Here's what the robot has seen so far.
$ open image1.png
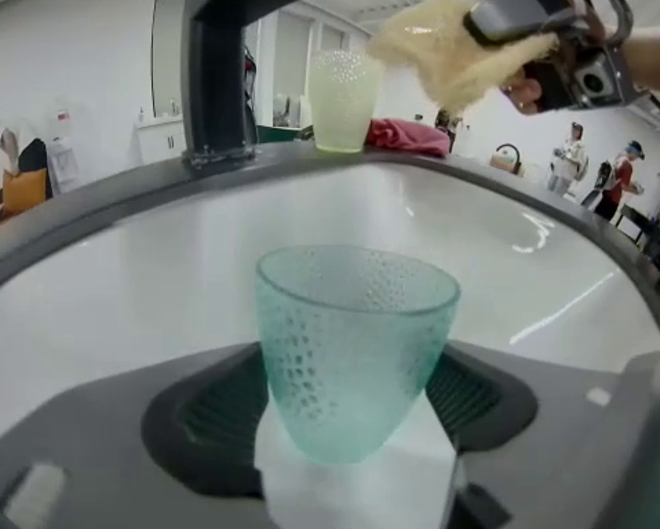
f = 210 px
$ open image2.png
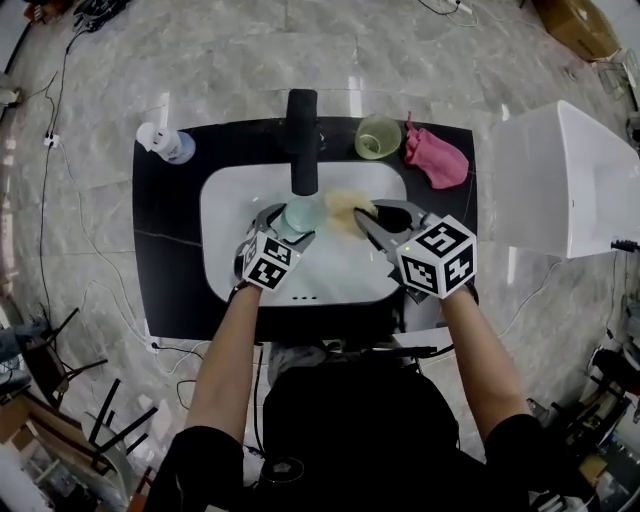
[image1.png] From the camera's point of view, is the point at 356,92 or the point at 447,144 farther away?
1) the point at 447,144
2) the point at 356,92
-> 1)
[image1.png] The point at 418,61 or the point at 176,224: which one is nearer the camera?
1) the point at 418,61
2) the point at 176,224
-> 1)
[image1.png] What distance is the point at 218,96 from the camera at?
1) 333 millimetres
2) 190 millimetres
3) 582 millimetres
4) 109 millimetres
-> 4)
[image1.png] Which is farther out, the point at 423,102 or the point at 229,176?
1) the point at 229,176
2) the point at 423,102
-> 2)
